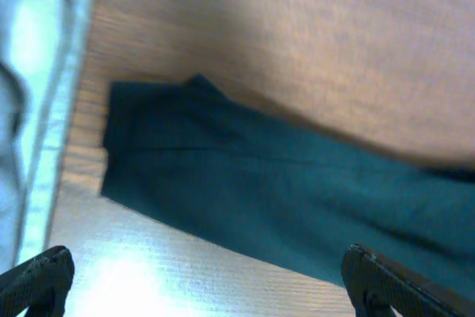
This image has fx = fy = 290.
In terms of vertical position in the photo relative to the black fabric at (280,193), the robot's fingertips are further down.
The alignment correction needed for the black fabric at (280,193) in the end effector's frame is 0.06 meters right and 0.05 meters down.
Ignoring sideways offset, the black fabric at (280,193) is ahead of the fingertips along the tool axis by 0.12 meters.
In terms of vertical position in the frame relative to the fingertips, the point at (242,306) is further down.
